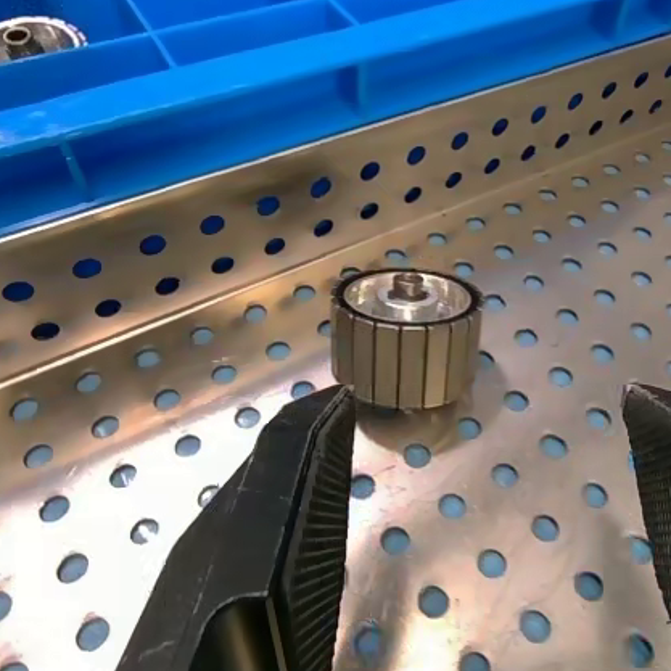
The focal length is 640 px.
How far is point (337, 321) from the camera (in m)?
0.140
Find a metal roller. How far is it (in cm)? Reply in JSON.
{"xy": [403, 324], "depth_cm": 13.2}
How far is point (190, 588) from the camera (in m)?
0.062
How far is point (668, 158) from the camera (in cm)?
22.9
